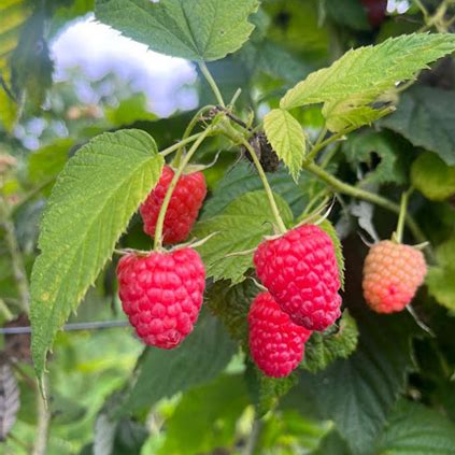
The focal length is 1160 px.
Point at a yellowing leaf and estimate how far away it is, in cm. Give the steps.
Pixel: (286, 139)
Edges: (274, 110), (298, 175)
Span in pixels = √((298 − 274)² + (175 − 110)²) = 69 px
True span ≈ 1.7 cm
Depth = focal length × true span / span in pixels = 1160 × 1.7 / 69 = 28.6 cm
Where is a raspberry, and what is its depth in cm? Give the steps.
Pixel: (302, 275)
Edges: (284, 235), (326, 328)
Span in pixels = √((326 − 284)² + (328 − 235)²) = 102 px
True span ≈ 2.4 cm
Depth = focal length × true span / span in pixels = 1160 × 2.4 / 102 = 27.3 cm
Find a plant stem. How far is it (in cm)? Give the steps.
Pixel: (173, 186)
Edges: (154, 250), (211, 124)
Span in pixels = √((211 − 154)² + (250 − 124)²) = 138 px
True span ≈ 3.3 cm
Depth = focal length × true span / span in pixels = 1160 × 3.3 / 138 = 27.7 cm
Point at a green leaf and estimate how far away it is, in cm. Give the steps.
Pixel: (86, 226)
Edges: (37, 372), (133, 129)
Span in pixels = √((133 − 37)² + (372 − 129)²) = 261 px
True span ≈ 6.0 cm
Depth = focal length × true span / span in pixels = 1160 × 6.0 / 261 = 26.7 cm
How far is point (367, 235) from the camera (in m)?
0.351
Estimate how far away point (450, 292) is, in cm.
35.0
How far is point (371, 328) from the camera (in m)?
0.361
